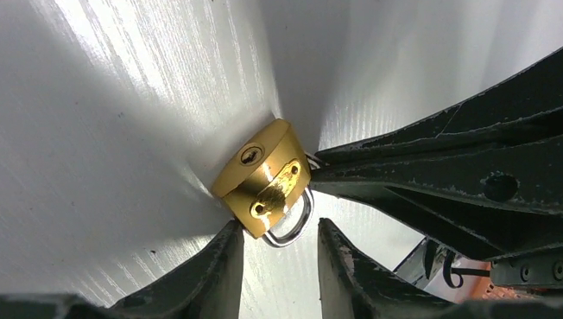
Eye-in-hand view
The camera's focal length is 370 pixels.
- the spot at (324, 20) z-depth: 13cm
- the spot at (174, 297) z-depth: 7cm
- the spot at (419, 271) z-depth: 38cm
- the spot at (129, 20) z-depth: 9cm
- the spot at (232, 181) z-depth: 13cm
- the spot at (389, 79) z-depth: 18cm
